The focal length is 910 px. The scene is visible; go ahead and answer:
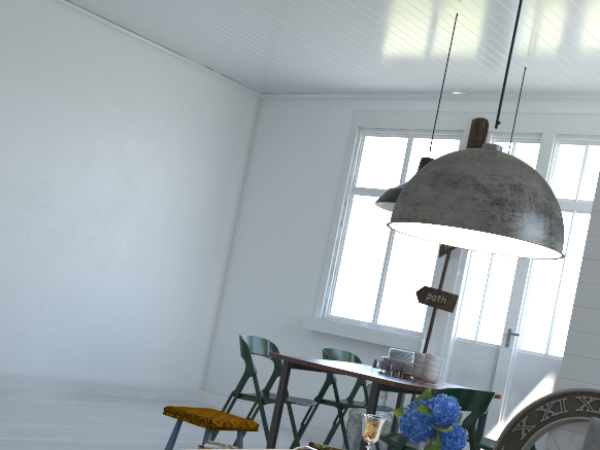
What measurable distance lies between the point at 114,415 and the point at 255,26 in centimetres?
372

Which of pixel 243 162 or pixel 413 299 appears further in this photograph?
pixel 243 162

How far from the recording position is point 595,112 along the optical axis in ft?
27.0

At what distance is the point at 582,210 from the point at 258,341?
3187 millimetres

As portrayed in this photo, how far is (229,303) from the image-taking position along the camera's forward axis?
416 inches

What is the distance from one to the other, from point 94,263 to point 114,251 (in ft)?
0.90

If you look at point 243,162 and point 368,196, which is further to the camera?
point 243,162

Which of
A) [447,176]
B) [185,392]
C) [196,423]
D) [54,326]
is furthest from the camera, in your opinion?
[185,392]

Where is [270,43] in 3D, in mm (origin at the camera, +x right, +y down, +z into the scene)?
(-274, -1695, 8787)

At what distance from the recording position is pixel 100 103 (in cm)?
916

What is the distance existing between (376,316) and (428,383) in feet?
9.53

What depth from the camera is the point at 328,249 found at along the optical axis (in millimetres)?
9789

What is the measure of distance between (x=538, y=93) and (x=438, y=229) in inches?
222

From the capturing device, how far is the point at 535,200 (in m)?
2.85

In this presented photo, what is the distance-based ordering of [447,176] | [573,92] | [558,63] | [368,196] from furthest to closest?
1. [368,196]
2. [573,92]
3. [558,63]
4. [447,176]

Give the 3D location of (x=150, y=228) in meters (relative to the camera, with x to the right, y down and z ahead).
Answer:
(-1.59, 0.04, 9.77)

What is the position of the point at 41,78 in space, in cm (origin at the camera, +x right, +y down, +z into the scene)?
(-238, -134, 864)

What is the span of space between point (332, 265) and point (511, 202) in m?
6.96

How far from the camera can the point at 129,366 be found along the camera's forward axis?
9.70 metres

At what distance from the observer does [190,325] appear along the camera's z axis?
1033 cm

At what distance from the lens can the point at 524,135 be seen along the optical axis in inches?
340

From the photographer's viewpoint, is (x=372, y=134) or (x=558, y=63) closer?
(x=558, y=63)

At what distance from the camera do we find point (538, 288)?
27.2ft
